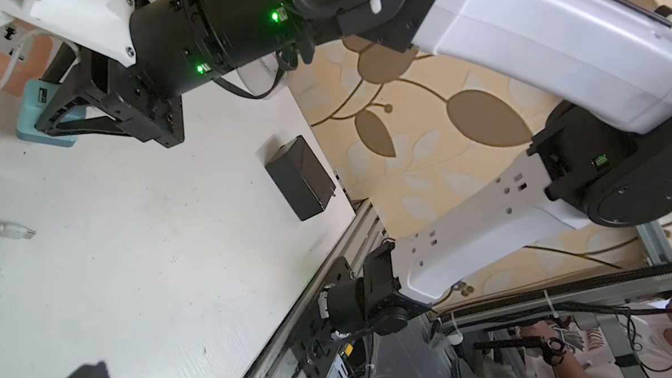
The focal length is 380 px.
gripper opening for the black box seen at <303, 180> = 7.5 cm
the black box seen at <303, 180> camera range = 54.6 cm
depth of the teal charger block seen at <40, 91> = 28.9 cm
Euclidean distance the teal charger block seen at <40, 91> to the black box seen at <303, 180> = 33.8 cm
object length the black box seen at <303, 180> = 10.5 cm
